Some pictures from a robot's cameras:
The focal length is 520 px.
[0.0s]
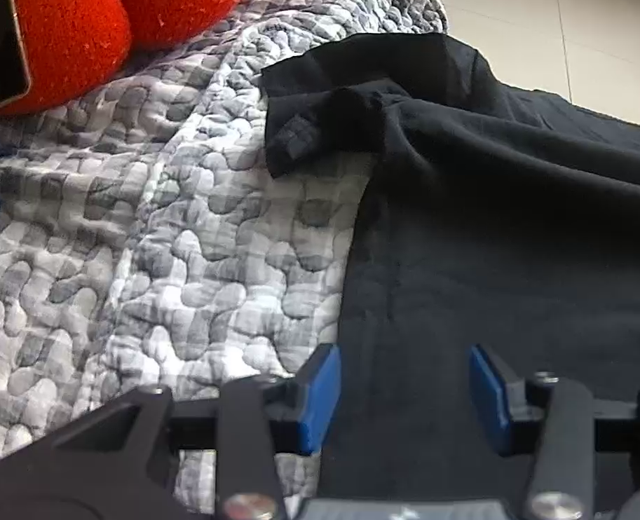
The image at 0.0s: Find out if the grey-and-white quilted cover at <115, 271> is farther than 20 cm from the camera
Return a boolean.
true
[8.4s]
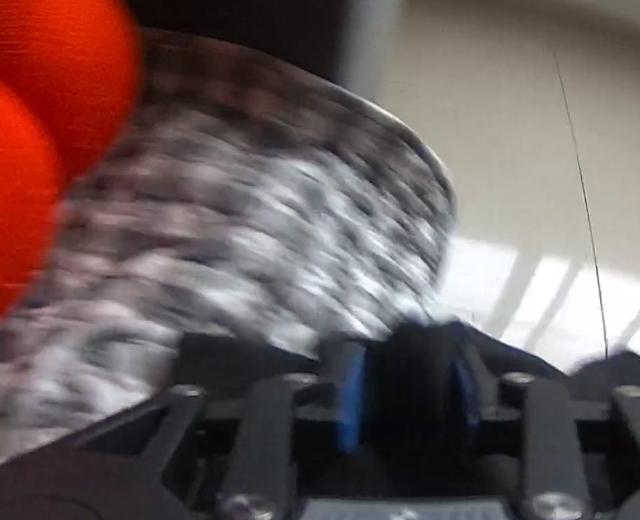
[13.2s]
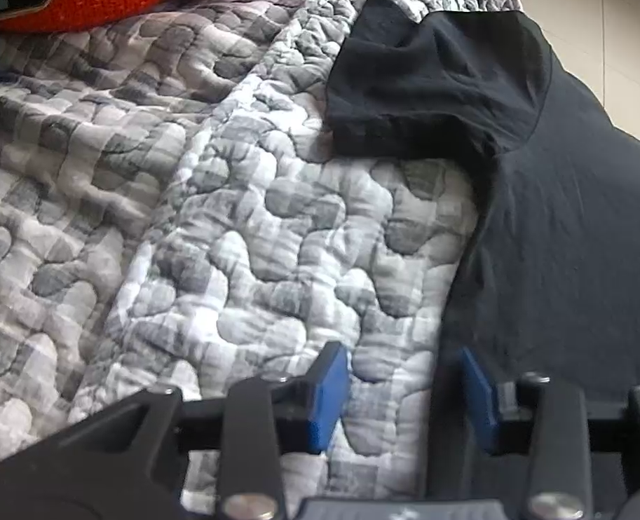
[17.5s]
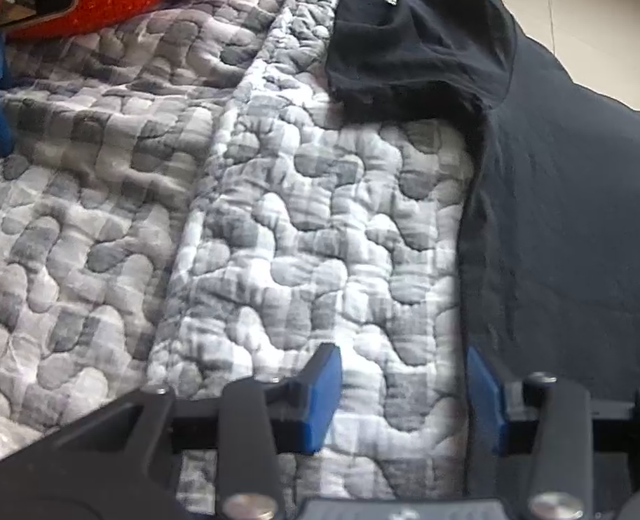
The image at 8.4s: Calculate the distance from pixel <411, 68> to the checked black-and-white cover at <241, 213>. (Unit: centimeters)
The distance is about 117.0 cm.
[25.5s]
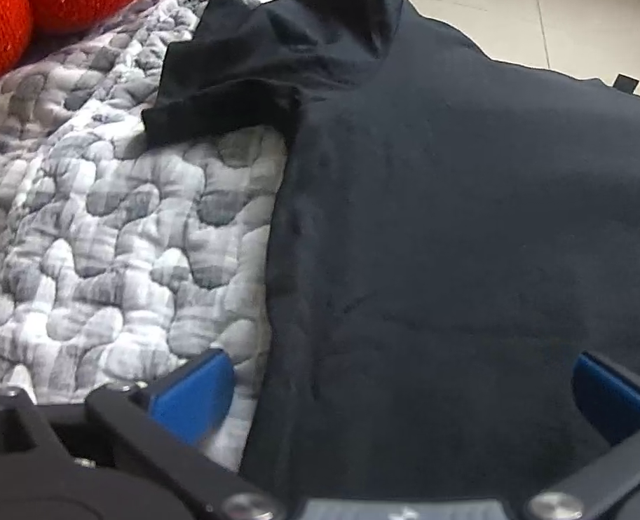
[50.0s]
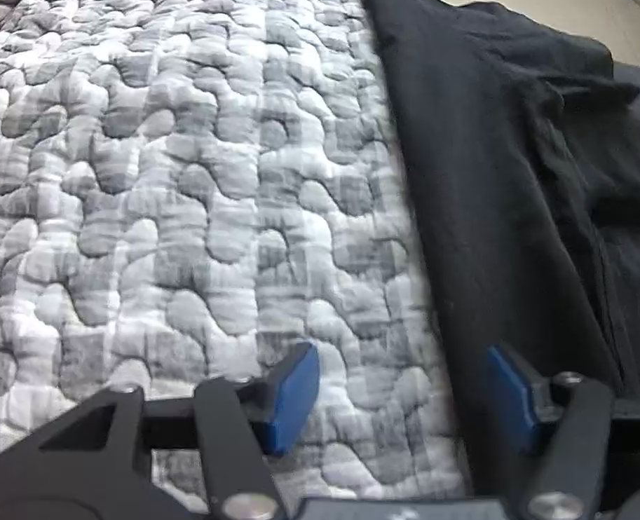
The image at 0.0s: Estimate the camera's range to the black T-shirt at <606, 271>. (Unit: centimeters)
The black T-shirt at <606, 271> sits about 25.6 cm away.
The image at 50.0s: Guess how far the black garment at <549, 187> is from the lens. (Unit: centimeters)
Its depth is about 23.8 cm.
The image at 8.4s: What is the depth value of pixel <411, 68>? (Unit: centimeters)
Looks like 128.1 cm.
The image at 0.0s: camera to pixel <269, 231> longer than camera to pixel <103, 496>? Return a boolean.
true
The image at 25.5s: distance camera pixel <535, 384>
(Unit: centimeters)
It's roughly 16.2 cm from the lens.
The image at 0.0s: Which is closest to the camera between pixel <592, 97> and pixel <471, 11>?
Pixel <592, 97> sits closer.
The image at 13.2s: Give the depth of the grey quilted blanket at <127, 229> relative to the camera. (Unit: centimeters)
About 20.6 cm.
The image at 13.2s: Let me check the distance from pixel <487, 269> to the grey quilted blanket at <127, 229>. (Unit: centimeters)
I get 14.4 cm.
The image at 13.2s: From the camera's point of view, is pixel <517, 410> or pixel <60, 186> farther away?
Pixel <60, 186> is further.
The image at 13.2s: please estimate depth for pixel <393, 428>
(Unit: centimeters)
About 16.8 cm from the camera.
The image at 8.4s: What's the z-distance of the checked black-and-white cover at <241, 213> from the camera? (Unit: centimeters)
It's about 24.5 cm away.
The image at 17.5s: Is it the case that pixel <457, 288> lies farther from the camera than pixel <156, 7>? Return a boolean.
false
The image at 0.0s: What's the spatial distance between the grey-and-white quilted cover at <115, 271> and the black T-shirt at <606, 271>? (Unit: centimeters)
I get 25.9 cm.
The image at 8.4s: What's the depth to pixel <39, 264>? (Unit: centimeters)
19.0 cm, roughly.
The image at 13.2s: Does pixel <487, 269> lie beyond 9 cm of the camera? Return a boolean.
true
